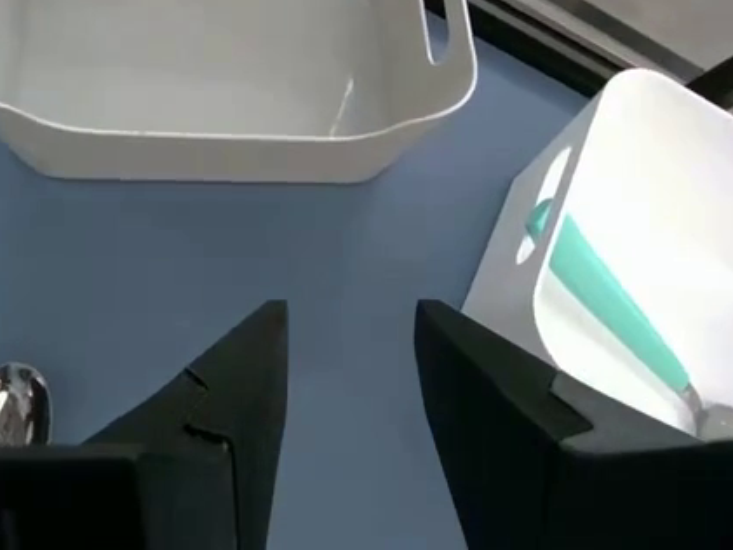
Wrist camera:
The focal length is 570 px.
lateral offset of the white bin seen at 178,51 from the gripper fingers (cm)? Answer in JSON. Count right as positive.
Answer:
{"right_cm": -8.0}
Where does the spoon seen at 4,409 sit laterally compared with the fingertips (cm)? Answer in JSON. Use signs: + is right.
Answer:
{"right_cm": -12.5}
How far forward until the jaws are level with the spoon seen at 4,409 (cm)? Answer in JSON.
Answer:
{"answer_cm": 7.5}
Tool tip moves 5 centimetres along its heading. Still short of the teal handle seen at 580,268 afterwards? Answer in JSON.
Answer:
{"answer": true}
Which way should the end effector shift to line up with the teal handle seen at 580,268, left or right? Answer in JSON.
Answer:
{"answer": "right"}
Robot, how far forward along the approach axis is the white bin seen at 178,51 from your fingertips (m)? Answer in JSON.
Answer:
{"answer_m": 0.202}
